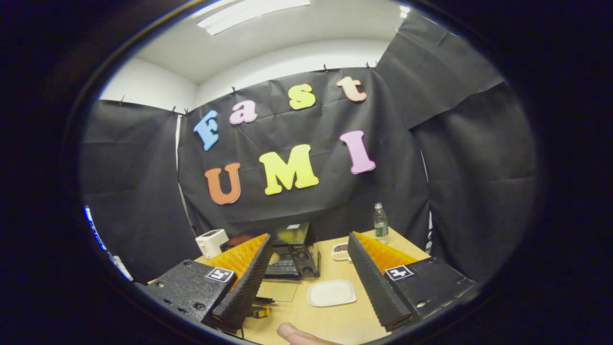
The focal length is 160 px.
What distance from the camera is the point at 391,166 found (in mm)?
897

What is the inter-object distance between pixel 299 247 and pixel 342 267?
0.223 m

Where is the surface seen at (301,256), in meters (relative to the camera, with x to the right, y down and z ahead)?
(-0.021, 0.291, 0.421)

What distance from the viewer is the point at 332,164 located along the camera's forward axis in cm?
92.7

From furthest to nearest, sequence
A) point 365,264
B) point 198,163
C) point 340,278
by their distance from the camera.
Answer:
point 198,163
point 340,278
point 365,264

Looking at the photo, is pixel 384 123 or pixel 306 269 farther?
pixel 384 123

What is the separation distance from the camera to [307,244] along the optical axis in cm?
45.1

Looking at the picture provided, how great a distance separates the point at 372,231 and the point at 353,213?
0.633ft

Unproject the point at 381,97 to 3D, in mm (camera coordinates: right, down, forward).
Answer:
(567, -692, 924)

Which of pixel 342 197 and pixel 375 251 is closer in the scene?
pixel 375 251

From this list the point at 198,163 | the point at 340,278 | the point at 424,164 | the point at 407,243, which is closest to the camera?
the point at 340,278

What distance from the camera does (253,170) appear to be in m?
0.965

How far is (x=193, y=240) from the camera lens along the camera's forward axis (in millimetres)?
890

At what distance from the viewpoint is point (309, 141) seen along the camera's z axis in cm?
96.5

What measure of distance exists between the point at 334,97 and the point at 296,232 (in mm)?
1012

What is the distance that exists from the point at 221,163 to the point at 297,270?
0.936 meters

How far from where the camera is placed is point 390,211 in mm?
863

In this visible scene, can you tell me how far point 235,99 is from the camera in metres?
1.006

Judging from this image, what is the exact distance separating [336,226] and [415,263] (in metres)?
0.879

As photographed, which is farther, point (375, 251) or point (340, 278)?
point (340, 278)

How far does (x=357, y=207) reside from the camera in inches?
35.03

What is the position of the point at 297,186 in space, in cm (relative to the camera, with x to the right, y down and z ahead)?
(-6.8, 7.5, 94.0)

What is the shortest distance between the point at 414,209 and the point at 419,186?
179 mm
